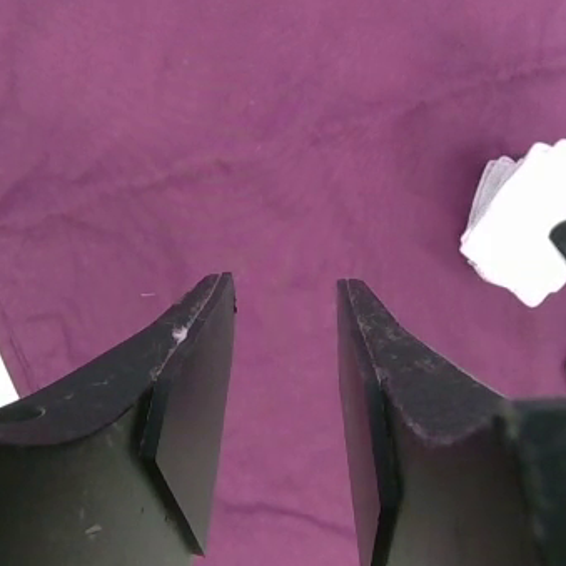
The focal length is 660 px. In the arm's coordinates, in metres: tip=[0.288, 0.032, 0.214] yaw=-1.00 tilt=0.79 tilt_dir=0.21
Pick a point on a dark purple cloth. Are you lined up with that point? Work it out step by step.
Dark purple cloth: pixel (182, 44)
Going straight down, the gripper lands at: (167, 191)
Gap right in the image ≈ 0.010 m
Gap up in the image ≈ 0.073 m
Image right, in the arm's axes = (cos(yaw), sin(yaw)) = (cos(-1.00), sin(-1.00)) = (0.540, -0.841)
Image up, in the arm's axes = (-sin(yaw), cos(yaw)) = (0.841, 0.540)
Move = gap right × image right + gap up × image up = 0.010 × (0.540, -0.841) + 0.073 × (0.841, 0.540) = (0.067, 0.031) m
New position = tip + move = (0.288, 0.032) + (0.067, 0.031) = (0.355, 0.063) m
Length of the move = √(0.067² + 0.031²) = 0.074 m
Lined up (within 0.02 m)? 0.074 ≥ 0.02, so no
